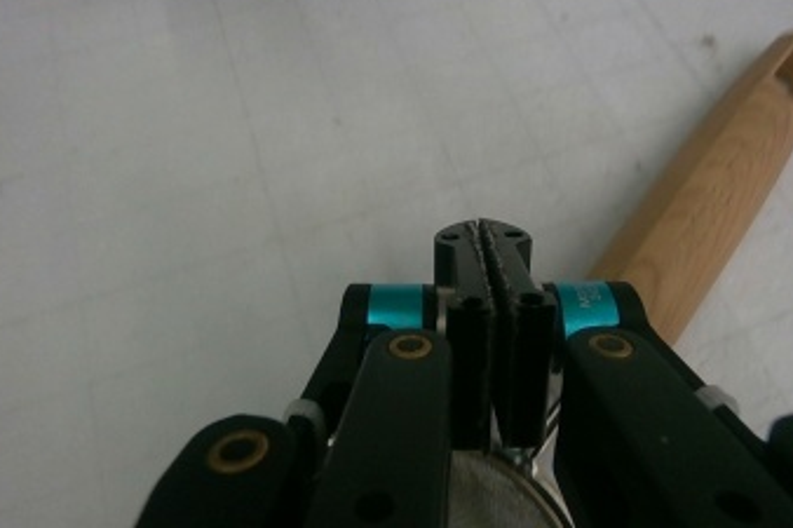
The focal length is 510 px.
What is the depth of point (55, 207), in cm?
13.0
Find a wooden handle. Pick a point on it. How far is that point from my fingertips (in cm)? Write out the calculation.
Where the fingertips would meet: at (464, 275), depth ≈ 11.2 cm
Wooden handle: at (667, 252), depth ≈ 10.8 cm
Forward = object depth − fingertip depth = 10.8 − 11.2 = -0.4 cm
Right of the fingertips ≈ 4.3 cm
Down from the fingertips ≈ -0.5 cm
Straight-line distance = √(forward² + right² + down²) = √((-0.4)² + 4.3² + (-0.5)²) = 4.3 cm
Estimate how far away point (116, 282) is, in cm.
12.3
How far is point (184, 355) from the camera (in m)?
0.116
